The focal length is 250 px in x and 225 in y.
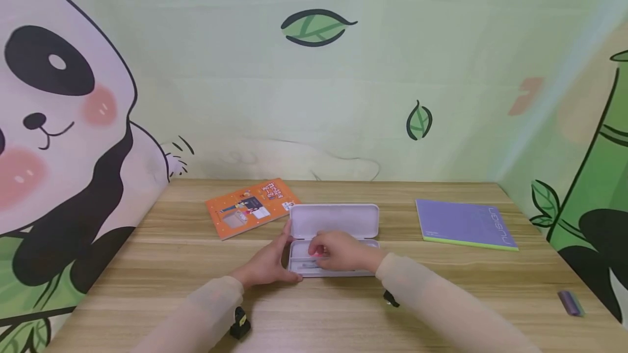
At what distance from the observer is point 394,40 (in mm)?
499

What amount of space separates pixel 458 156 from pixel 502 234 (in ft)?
0.808

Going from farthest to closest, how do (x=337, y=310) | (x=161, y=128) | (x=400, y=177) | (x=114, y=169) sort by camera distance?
(x=400, y=177)
(x=161, y=128)
(x=114, y=169)
(x=337, y=310)

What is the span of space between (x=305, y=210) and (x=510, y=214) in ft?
1.806

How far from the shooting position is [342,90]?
57.3cm

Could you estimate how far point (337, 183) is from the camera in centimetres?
79.4

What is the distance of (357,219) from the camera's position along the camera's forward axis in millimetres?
586

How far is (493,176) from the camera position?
0.777m

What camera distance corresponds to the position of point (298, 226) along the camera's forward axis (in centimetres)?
59.2

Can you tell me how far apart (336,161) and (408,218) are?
0.858 feet

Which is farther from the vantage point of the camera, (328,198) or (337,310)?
(328,198)

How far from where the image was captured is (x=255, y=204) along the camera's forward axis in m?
0.685

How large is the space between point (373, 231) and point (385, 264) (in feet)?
0.614

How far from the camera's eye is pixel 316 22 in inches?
18.51

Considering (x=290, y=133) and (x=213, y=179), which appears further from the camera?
(x=213, y=179)

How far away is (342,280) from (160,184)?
0.599 meters

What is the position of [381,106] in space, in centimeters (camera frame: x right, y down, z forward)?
(15.0, -18.4, 60.5)

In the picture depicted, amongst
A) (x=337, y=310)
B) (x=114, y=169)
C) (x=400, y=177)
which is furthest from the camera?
(x=400, y=177)

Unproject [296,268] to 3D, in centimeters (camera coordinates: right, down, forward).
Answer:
(-4.5, 21.6, 53.8)

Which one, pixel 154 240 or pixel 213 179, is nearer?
pixel 154 240

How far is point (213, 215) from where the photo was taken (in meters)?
0.653

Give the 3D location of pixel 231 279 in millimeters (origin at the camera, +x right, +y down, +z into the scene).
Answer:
(-144, 190, 423)

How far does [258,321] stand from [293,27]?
0.606m
